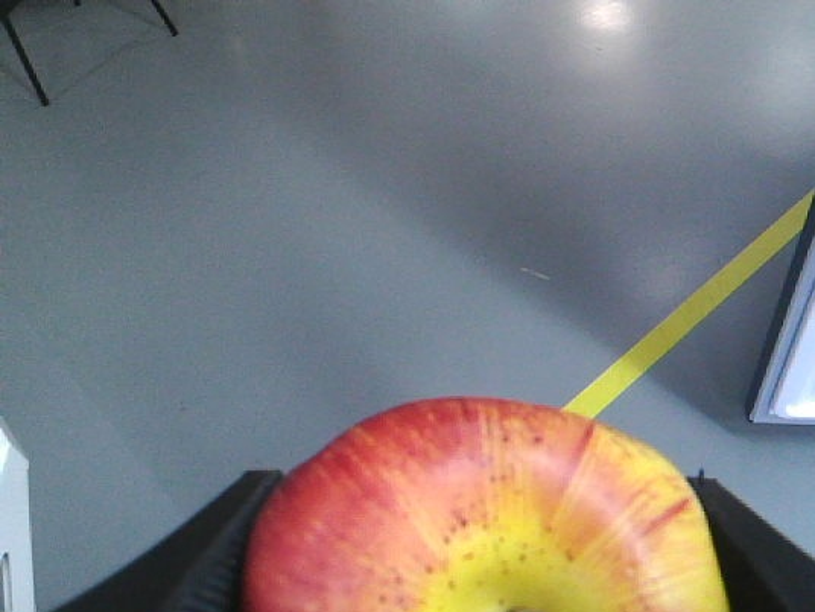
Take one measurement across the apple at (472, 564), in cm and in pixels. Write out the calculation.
Physical size ≈ 6.0 cm
Opposite edges: (247, 564), (716, 564)
Size in the image = 716 - 247 = 469 px
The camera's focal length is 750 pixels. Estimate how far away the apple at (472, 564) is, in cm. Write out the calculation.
Depth = focal length * physical size / size in the image = 750 * 6.0 / 469 = 9.6 cm
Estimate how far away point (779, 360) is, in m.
1.12
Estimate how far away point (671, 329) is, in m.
1.46
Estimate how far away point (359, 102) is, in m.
2.08
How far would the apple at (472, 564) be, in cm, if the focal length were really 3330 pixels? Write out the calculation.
Depth = focal length * physical size / size in the image = 3330 * 6.0 / 469 = 42.6 cm
